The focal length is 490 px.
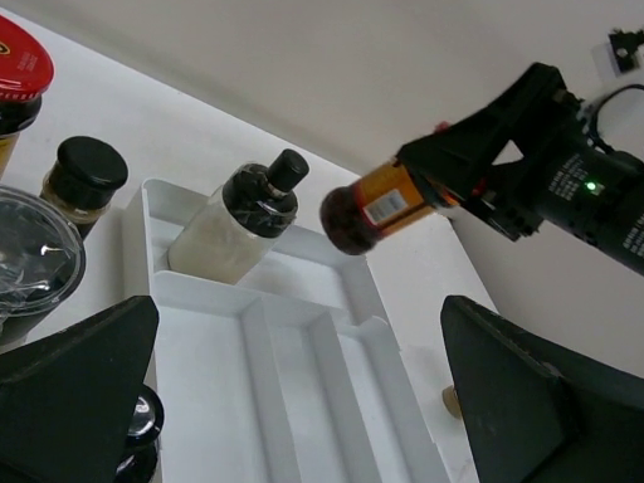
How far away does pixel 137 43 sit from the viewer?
575mm

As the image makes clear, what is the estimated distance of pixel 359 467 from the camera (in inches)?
15.42

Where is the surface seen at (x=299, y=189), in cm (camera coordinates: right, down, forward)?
(-2.9, -6.9, 64.9)

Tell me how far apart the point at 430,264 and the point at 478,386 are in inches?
26.55

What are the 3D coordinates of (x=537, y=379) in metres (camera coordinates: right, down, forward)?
(0.038, 0.024, 0.087)

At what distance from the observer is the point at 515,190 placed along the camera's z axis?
0.34m

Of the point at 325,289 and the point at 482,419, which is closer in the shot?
the point at 482,419

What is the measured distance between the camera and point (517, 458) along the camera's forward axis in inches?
3.75

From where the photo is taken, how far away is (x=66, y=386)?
96mm

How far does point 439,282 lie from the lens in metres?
0.76

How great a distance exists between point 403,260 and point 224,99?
33.8cm

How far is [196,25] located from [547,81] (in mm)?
417

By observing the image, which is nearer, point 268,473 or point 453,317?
point 453,317

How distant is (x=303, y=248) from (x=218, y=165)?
0.451ft

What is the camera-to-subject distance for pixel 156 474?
0.871 ft

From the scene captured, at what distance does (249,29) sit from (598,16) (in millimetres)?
506

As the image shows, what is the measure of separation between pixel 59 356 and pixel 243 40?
57.8cm

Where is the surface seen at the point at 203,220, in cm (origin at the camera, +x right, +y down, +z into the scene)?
(-9.4, -1.6, 38.5)

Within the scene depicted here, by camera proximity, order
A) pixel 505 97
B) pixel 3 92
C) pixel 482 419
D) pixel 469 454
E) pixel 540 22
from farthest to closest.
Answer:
pixel 540 22 > pixel 469 454 > pixel 505 97 > pixel 3 92 > pixel 482 419

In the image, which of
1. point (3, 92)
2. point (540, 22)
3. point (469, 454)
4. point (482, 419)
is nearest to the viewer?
point (482, 419)

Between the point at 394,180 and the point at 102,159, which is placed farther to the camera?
the point at 394,180

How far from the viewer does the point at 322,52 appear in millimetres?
644

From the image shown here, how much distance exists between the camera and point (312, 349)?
1.518 feet
